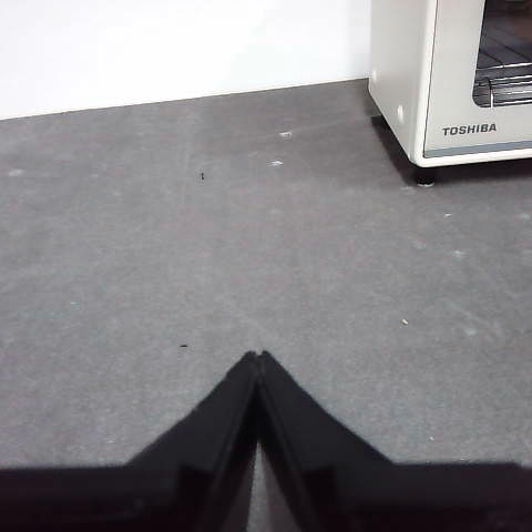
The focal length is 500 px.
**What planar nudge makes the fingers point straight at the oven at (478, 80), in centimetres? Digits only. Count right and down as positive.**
[16.2, -6.9]

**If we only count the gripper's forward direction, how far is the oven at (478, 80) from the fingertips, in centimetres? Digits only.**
29.2

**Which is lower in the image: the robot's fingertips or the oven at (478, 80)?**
the robot's fingertips

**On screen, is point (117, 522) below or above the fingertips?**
below

